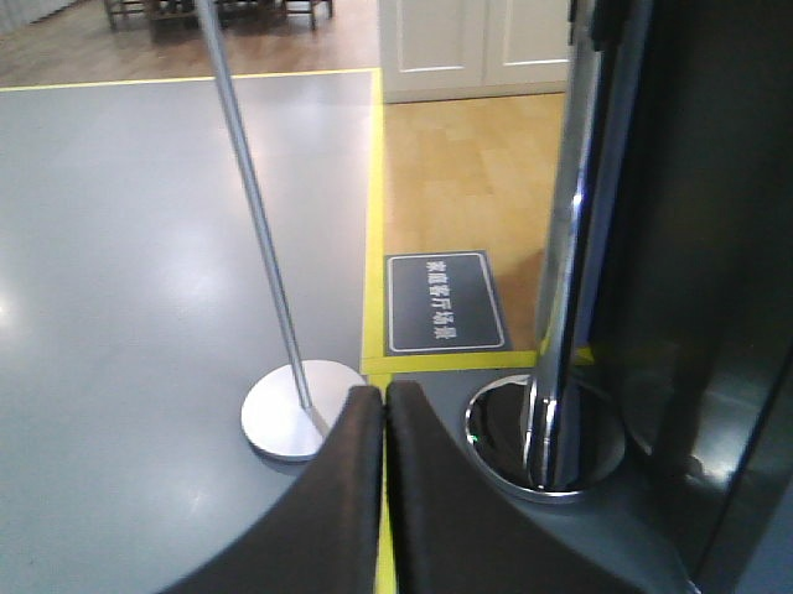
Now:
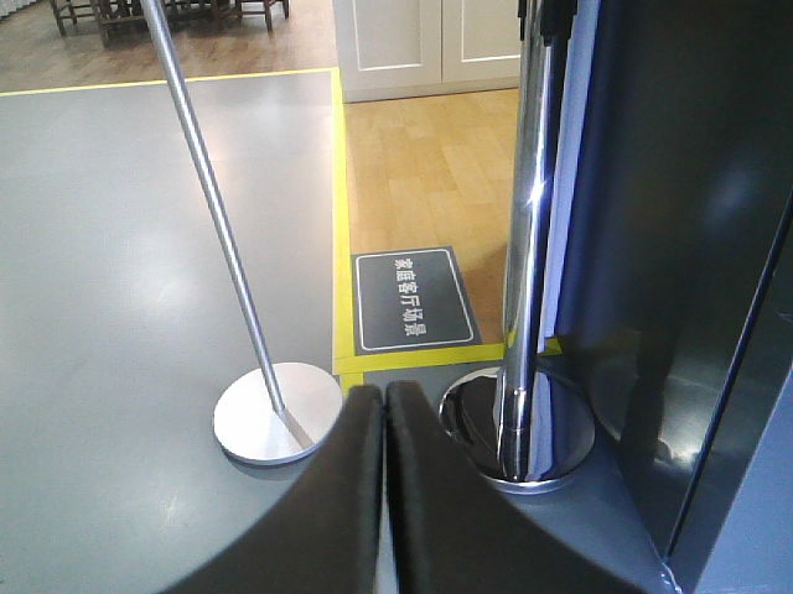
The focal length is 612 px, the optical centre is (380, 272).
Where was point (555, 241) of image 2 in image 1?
[594, 250]
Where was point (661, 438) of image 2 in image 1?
[694, 455]
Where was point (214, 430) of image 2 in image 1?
[242, 424]
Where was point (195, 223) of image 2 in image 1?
[232, 218]
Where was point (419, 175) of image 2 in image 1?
[455, 177]
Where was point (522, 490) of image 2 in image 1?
[545, 499]
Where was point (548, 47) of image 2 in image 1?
[598, 53]
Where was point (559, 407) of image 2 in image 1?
[590, 419]
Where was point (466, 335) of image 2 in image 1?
[496, 341]
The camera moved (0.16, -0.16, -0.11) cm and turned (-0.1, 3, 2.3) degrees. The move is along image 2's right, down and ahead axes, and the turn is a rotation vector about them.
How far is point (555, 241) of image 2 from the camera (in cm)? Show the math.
In image 1: (594, 250)
Lens distortion: small
Without the rotation = (594, 250) rotated by (0.1, -3, -2.3) degrees = (558, 242)
Disparity in x = 558 − 555 = 3 px, too small to triangulate
Depth by eye ≈ 125.3 cm
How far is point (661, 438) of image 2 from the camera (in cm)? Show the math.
In image 1: (694, 455)
Lens distortion: small
Without the rotation = (694, 455) rotated by (0.1, -3, -2.3) degrees = (661, 437)
Disparity in y = 437 − 438 = -1 px, too small to triangulate
Depth by eye ≈ 92.7 cm
